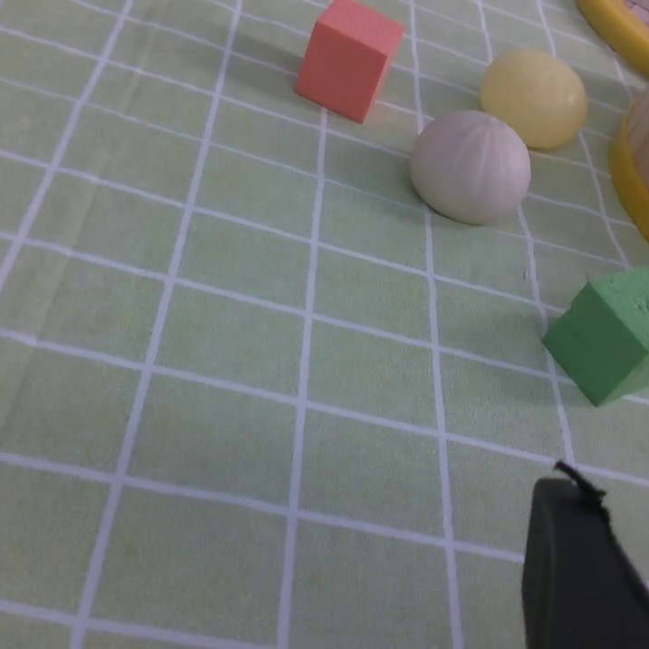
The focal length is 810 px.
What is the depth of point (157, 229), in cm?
28.3
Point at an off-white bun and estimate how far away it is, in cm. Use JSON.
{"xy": [470, 167], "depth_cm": 32.7}
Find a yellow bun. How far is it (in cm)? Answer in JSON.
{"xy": [534, 97], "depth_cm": 38.7}
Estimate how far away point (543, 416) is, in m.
0.28
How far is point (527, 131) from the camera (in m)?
0.40
